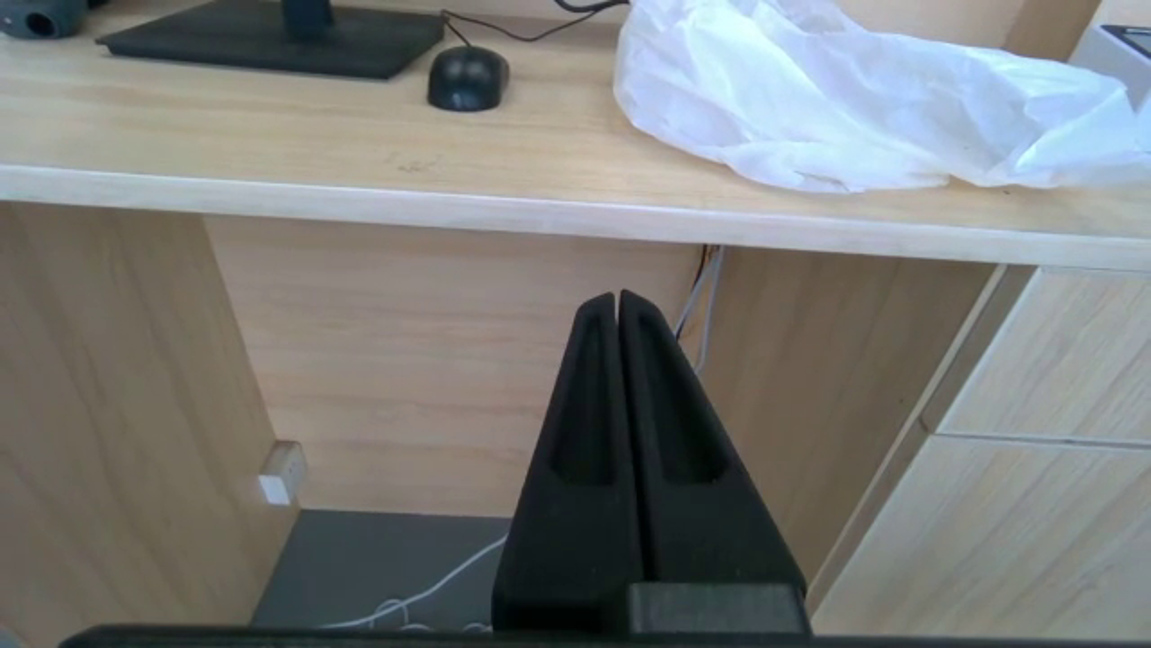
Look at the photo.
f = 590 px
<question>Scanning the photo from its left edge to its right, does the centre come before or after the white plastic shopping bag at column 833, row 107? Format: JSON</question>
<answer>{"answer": "before"}</answer>
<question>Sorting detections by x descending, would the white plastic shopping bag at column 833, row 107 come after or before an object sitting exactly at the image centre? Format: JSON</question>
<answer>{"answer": "before"}</answer>
